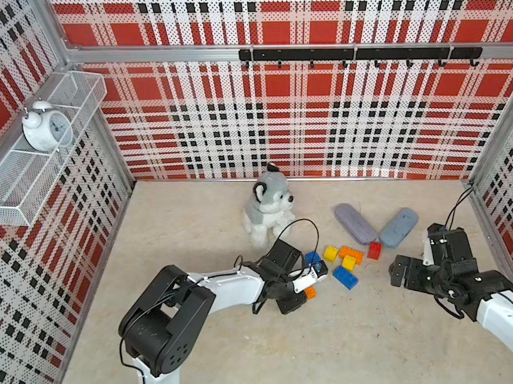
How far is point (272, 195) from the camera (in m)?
0.94
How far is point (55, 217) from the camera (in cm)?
89.1
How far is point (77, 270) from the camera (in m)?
0.98
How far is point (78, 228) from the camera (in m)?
0.99
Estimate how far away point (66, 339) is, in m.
0.93
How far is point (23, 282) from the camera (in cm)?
78.3
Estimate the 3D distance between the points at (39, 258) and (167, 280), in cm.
49.2
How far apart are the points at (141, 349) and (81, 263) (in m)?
0.63
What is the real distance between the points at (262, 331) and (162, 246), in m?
0.40
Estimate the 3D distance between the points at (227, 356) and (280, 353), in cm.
12.6
